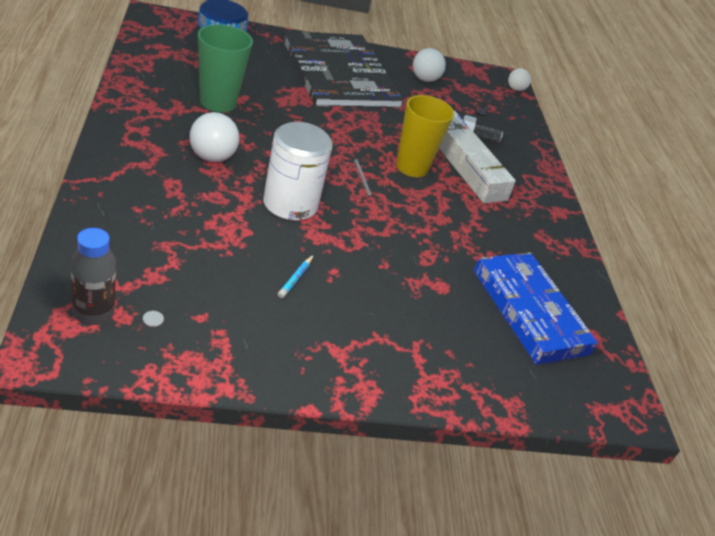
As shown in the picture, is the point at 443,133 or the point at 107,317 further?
the point at 443,133

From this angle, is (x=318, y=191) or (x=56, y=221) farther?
(x=318, y=191)

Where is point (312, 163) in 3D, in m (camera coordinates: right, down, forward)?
(-0.056, -0.130, 0.994)

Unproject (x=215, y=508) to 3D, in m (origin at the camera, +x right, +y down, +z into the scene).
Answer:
(-0.250, 0.425, 1.413)

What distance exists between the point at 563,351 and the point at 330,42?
2.452ft

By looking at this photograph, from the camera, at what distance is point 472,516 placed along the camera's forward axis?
1.513 meters

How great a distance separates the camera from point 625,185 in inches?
99.54

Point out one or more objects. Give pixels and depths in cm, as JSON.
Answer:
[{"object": "coin", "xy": [153, 318], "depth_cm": 87.8}, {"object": "bolt", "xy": [483, 129], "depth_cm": 129.3}, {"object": "bottle", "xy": [93, 278], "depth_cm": 81.0}, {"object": "ball", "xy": [429, 64], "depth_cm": 138.1}]

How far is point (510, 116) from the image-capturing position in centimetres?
139.4

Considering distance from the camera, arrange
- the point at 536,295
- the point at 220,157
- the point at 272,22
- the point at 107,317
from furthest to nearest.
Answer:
the point at 272,22, the point at 220,157, the point at 536,295, the point at 107,317

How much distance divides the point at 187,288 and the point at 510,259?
16.57 inches

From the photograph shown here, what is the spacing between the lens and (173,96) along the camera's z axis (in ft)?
3.979

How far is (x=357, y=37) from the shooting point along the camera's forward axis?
4.805 ft

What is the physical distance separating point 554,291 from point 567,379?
127 mm

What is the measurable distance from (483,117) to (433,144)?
0.845 ft

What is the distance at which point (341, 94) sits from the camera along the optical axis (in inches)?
51.19

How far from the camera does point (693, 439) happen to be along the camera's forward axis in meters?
1.782

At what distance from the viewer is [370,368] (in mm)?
895
